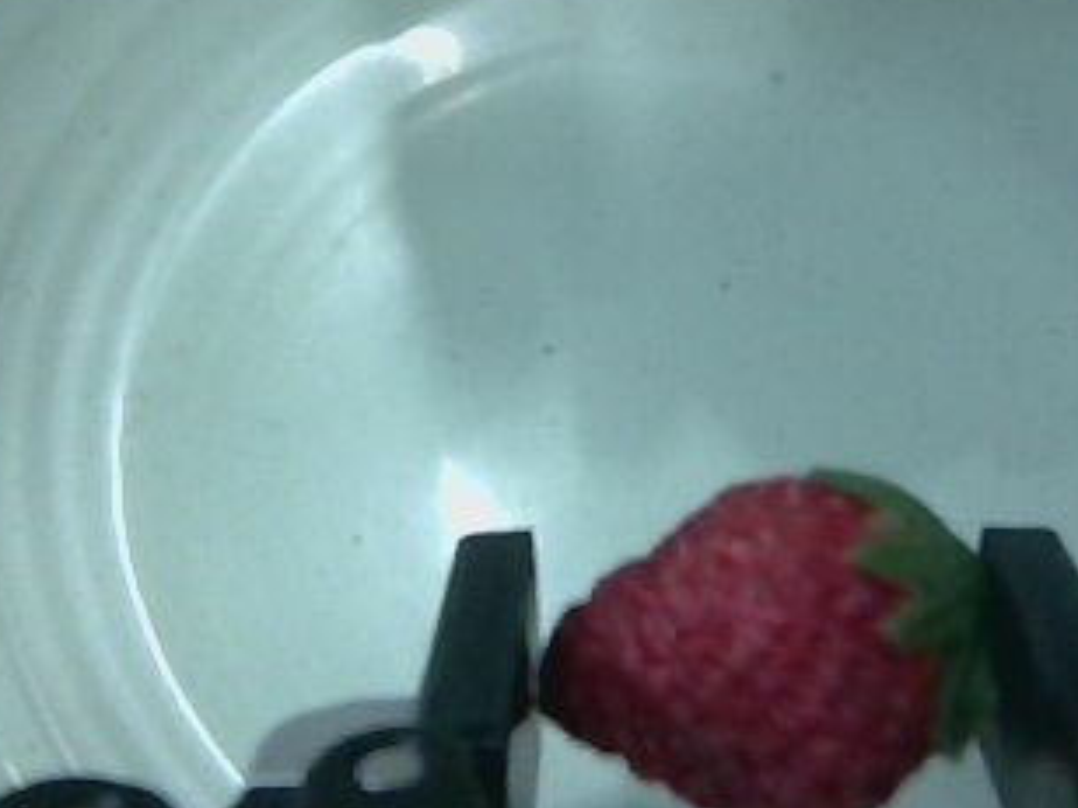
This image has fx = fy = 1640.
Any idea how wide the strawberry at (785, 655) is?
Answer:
It measures about 3.4 cm.
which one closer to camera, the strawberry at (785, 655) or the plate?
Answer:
The strawberry is closer.
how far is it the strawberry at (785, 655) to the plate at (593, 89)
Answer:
The distance is about 6.6 cm.
